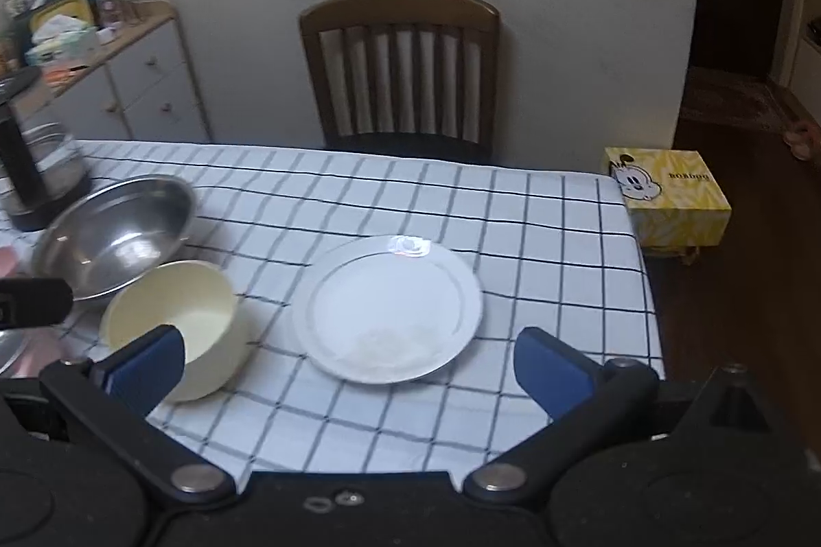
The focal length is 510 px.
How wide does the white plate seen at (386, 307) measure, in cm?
15.4 centimetres
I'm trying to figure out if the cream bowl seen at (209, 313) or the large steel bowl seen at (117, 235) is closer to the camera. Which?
the cream bowl
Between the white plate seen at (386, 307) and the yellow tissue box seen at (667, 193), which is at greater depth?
the yellow tissue box
